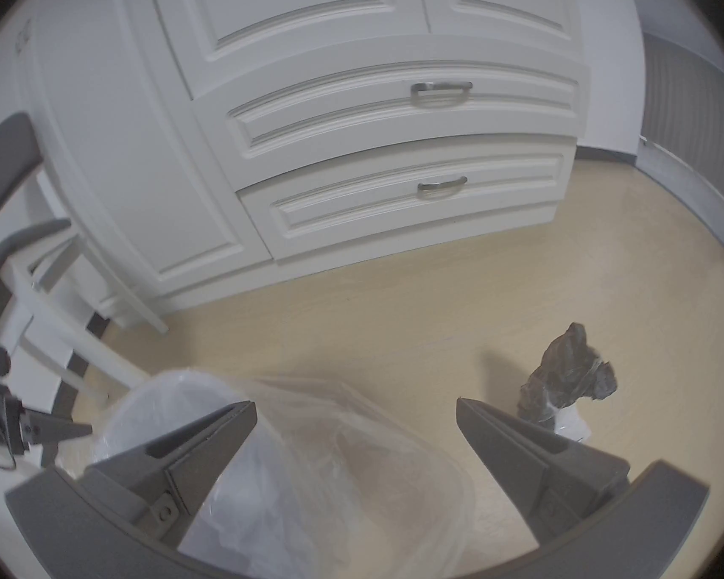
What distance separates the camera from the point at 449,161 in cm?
38.3

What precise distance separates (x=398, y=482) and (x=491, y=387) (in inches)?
7.82

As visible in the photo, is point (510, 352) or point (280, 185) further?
point (280, 185)

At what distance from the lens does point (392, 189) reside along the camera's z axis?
0.413 metres

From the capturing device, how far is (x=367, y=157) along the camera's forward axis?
36.0cm

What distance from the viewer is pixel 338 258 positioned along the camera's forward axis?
20.95 inches

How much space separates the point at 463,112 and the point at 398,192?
0.195 m

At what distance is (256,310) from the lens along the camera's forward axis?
51.1cm

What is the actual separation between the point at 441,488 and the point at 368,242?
1.589ft

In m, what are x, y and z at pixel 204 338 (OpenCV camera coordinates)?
(-0.405, 0.125, 0.478)

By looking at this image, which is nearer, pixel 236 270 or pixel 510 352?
pixel 510 352

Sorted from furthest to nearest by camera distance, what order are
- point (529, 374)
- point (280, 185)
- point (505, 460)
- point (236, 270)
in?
1. point (236, 270)
2. point (280, 185)
3. point (529, 374)
4. point (505, 460)

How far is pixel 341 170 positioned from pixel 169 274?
1.687 feet

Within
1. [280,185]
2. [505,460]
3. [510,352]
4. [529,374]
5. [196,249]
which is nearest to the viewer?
[505,460]

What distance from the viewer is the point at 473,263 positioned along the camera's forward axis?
0.482 metres

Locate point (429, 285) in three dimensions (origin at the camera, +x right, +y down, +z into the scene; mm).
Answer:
(146, -9, 464)

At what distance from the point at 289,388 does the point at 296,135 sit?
43.4cm

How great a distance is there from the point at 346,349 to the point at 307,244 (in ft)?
0.795

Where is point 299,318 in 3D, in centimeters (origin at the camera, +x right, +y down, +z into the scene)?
(-13.7, 6.4, 47.0)

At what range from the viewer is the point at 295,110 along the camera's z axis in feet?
0.912

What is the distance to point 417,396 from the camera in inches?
12.56

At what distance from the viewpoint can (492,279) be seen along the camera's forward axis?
17.30 inches

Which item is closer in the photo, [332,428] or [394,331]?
[332,428]
